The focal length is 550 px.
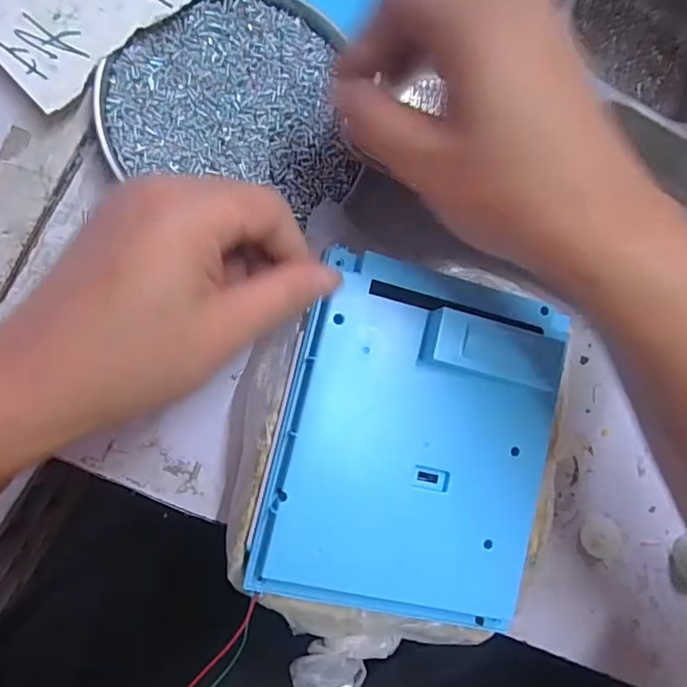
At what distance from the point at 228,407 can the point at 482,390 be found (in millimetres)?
132

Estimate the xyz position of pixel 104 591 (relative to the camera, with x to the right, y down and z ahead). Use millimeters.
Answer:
(-165, 171, 377)

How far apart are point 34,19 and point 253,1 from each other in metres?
0.105

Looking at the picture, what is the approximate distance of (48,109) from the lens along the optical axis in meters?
0.259

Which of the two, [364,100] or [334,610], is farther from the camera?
[334,610]

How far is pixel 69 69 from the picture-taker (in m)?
0.263

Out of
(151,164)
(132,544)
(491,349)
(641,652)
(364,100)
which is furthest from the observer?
(132,544)

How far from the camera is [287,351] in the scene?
0.865ft

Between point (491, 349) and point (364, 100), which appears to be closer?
point (364, 100)

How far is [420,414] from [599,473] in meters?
0.152

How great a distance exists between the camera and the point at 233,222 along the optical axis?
191mm

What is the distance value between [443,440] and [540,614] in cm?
14.6

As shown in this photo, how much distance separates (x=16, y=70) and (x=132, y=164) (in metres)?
0.064

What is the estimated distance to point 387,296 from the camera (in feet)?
0.825

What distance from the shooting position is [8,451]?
0.171 m

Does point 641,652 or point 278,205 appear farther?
point 641,652

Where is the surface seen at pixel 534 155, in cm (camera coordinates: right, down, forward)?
(5.8, -5.7, 16.8)

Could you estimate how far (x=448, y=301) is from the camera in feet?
0.837

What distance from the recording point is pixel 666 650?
334 mm

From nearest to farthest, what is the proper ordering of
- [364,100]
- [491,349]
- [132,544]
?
1. [364,100]
2. [491,349]
3. [132,544]

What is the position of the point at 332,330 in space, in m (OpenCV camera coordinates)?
(-0.005, -0.006, 0.245)

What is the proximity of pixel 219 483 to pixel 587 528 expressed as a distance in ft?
0.714

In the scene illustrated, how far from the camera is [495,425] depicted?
0.254 metres
